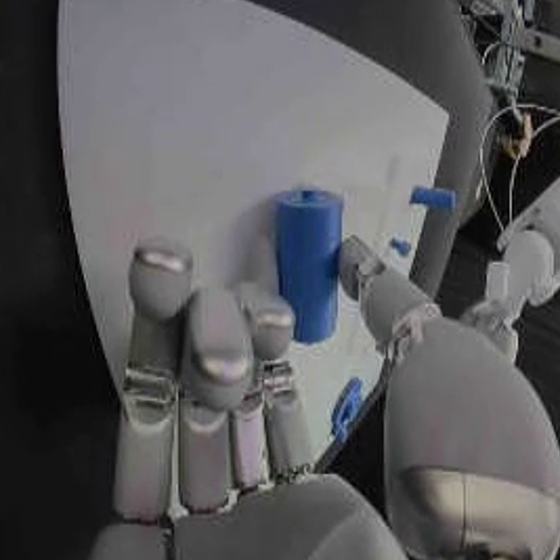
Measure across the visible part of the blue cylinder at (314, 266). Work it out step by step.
Actual size ≈ 3.1 cm
Edges: (277, 266), (336, 266)
Apparent size = 336 - 277 = 59 px
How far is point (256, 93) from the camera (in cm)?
10.8
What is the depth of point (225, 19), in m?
0.083
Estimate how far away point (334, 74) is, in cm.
13.6
